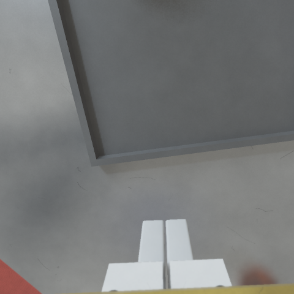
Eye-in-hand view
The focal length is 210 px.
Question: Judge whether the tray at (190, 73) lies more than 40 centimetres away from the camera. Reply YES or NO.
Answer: NO

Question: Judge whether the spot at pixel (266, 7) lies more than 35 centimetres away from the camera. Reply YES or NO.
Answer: NO

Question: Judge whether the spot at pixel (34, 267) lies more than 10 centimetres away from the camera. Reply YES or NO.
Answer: YES

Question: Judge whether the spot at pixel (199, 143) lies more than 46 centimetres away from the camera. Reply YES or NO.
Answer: NO

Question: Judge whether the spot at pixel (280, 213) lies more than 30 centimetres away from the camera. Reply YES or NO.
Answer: NO

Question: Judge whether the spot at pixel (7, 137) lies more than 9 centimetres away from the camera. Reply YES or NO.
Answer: YES

